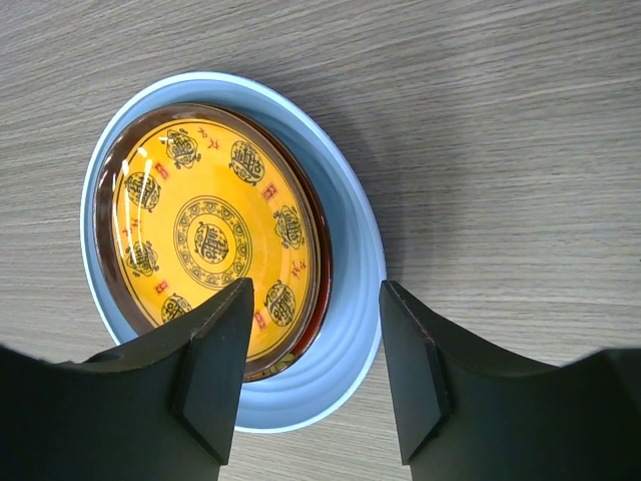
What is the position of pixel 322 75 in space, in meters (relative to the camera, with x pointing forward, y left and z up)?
(0.191, 0.000, 0.080)

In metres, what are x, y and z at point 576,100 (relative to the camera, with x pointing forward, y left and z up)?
(0.153, -0.100, 0.055)

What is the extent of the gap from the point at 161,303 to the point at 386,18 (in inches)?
7.89

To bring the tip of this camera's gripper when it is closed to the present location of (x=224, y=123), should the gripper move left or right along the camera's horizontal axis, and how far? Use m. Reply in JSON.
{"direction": "left", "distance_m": 0.044}

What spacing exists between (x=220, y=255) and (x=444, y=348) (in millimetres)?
161

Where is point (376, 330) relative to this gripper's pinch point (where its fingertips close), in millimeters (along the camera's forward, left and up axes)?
(29, -27, -23)

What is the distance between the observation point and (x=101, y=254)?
0.797 feet

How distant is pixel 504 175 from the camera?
0.556 ft

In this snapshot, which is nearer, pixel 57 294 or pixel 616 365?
pixel 616 365

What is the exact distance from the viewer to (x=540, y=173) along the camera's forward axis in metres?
0.16

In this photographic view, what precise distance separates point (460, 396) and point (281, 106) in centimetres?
14.2

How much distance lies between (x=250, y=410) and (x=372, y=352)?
3.83 inches

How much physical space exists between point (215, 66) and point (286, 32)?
46 millimetres

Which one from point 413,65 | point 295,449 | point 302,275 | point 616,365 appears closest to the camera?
point 616,365

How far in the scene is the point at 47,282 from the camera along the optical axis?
1.039 ft

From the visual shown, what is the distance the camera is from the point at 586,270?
6.50 inches

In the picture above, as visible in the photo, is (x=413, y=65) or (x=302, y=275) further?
(x=302, y=275)

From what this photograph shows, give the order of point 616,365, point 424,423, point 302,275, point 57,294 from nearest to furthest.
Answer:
1. point 616,365
2. point 424,423
3. point 302,275
4. point 57,294

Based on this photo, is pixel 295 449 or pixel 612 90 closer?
pixel 612 90

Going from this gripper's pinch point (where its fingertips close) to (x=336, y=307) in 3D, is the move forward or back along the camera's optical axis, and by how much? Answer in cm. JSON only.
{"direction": "forward", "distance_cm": 6.0}

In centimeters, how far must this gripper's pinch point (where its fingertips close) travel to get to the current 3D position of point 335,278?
5.5

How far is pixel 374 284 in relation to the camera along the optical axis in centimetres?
18.2

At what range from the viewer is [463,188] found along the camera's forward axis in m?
0.18

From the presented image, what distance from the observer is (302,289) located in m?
0.20

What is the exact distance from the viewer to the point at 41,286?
32.2 centimetres

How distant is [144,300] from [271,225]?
105mm

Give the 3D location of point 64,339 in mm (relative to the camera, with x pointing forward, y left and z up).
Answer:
(326, 216, -83)
